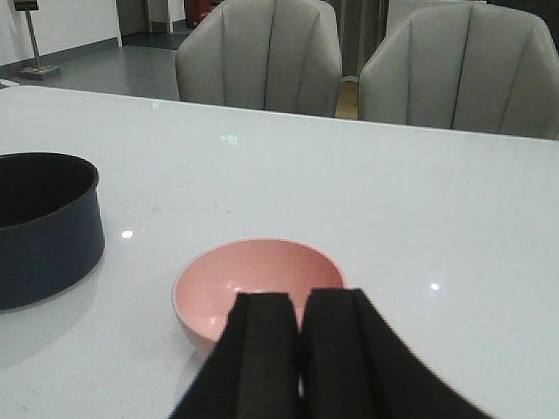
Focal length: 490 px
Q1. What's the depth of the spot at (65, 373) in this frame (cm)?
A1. 39 centimeters.

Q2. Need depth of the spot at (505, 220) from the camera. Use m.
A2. Around 0.60 meters.

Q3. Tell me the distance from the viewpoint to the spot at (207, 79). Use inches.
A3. Maybe 56 inches.

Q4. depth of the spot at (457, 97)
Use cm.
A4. The camera is 125 centimeters from the spot at (457, 97).

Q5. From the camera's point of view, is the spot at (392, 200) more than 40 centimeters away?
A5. yes

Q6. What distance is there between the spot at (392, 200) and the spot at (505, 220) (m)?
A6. 0.13 meters or so.

